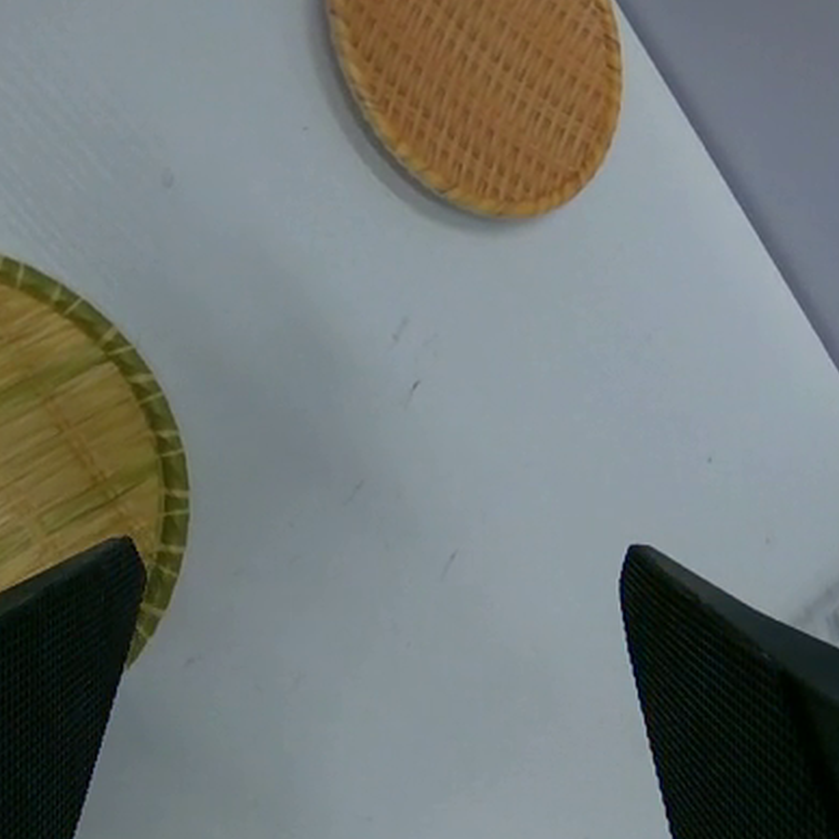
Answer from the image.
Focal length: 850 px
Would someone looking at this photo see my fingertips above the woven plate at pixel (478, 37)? No.
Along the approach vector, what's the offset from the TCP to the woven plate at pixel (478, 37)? 13.4 in.
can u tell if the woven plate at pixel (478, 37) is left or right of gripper Right, that's it.
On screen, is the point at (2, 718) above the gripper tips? No.
